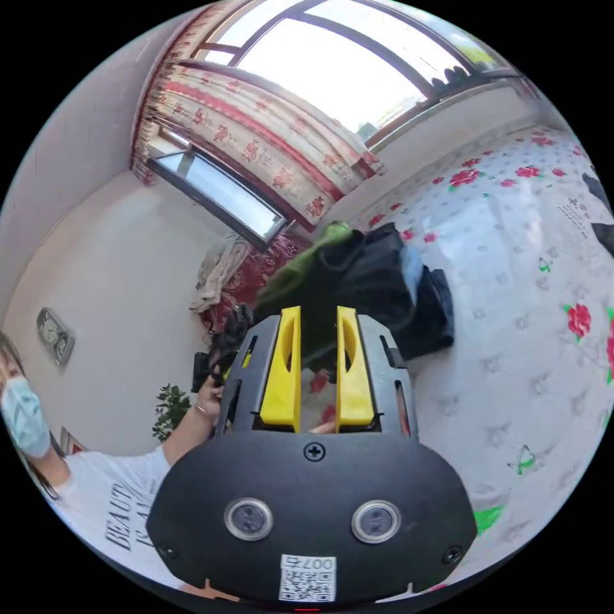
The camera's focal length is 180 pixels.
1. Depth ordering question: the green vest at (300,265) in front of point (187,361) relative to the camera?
Yes
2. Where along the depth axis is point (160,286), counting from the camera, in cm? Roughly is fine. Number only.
150
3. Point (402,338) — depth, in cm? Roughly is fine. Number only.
44
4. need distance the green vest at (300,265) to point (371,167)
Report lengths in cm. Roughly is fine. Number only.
147
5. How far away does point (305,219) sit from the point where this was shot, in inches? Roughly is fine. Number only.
66
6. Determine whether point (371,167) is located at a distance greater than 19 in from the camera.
Yes
